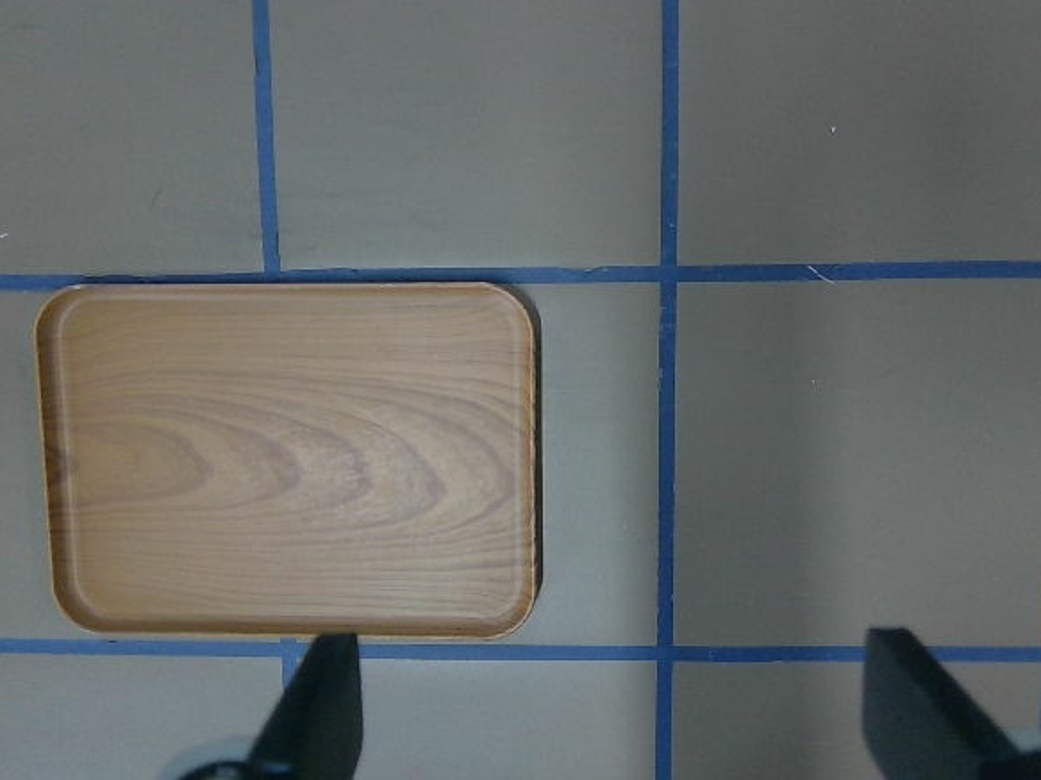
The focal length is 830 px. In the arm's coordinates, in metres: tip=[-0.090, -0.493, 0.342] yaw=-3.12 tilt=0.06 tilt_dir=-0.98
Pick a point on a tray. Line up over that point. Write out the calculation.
Tray: pixel (293, 457)
Spot straight below the gripper: (586, 412)
Gap right in the image ≈ -0.186 m
Gap up in the image ≈ -0.025 m
Image right, in the arm's axes = (cos(yaw), sin(yaw)) = (cos(-3.12), sin(-3.12)) = (-1.000, -0.022)
Image up, in the arm's axes = (-sin(yaw), cos(yaw)) = (0.022, -1.000)
Move = gap right · image right + gap up · image up = -0.186 · (-1.000, -0.022) + (-0.025) · (0.022, -1.000) = (0.185, 0.029) m
Target = tip + move = (-0.090, -0.493) + (0.185, 0.029) = (0.095, -0.464) m
Distance to move = √(0.185² + 0.029²) = 0.187 m
Already lined up (within 0.02 m)? 0.187 ≥ 0.02, so no
